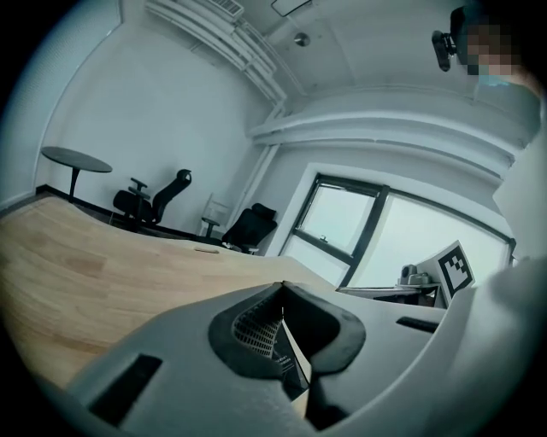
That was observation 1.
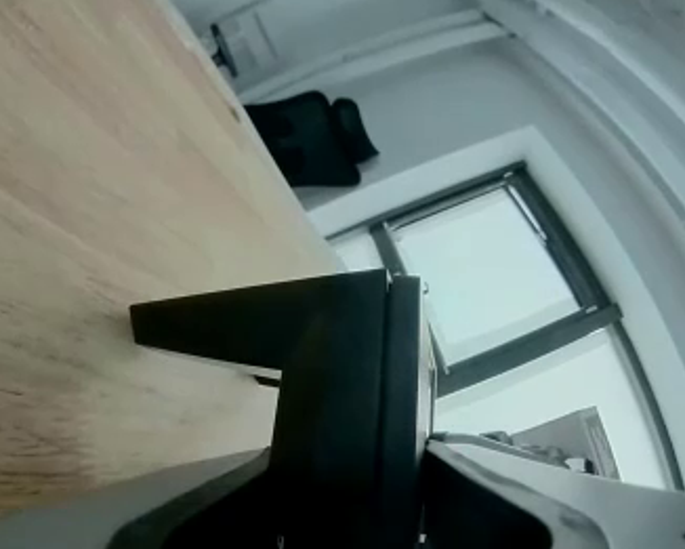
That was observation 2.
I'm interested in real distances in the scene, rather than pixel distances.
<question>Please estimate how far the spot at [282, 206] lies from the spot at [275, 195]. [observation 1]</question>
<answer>0.27 m or so.</answer>
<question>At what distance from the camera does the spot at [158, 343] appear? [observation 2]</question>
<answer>It's roughly 0.10 m from the lens.</answer>
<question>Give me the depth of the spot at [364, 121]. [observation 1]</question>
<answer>Somewhere near 0.90 m.</answer>
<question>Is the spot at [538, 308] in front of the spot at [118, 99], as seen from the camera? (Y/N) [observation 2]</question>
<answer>N</answer>
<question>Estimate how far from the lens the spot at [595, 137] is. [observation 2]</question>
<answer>Its depth is about 1.27 m.</answer>
